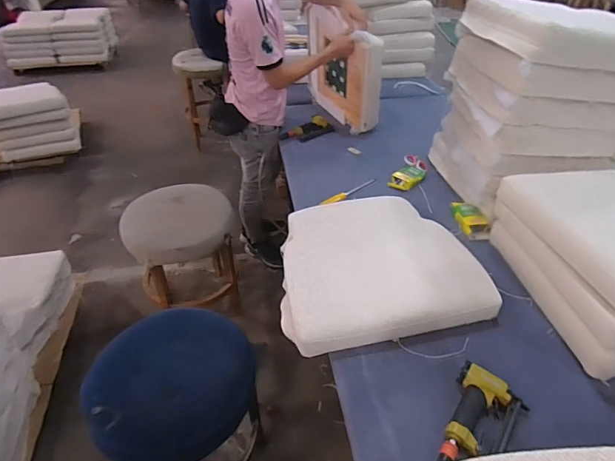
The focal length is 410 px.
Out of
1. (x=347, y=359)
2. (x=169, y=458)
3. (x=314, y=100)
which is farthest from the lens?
(x=314, y=100)

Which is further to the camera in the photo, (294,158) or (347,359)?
(294,158)

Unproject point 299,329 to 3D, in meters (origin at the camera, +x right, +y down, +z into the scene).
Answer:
(-0.019, 0.230, 0.962)

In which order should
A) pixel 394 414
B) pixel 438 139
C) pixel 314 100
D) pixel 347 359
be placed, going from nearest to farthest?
pixel 394 414 → pixel 347 359 → pixel 438 139 → pixel 314 100

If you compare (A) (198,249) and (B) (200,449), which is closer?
(B) (200,449)

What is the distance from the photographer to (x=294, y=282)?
1.065 m

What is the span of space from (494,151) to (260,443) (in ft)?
4.452

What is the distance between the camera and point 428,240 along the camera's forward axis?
3.871 ft

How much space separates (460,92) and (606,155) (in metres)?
0.505

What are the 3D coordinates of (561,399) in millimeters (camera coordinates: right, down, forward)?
(538, 357, 867)

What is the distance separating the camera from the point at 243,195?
227.1 cm

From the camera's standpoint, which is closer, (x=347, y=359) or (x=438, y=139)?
(x=347, y=359)

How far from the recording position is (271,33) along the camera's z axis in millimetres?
1598

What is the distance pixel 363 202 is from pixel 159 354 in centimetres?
77.1

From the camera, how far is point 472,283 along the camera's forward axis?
1.044 m

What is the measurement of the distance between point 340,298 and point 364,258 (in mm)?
174

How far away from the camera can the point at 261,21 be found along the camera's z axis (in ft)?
5.100

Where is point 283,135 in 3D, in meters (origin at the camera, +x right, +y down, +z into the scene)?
(-0.115, -0.462, 2.010)

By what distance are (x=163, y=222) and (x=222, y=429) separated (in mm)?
972

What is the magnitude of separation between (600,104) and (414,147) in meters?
0.762

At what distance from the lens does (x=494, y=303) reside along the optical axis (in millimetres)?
1013

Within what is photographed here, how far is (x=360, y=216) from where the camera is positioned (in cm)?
130.9

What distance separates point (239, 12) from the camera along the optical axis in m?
1.575
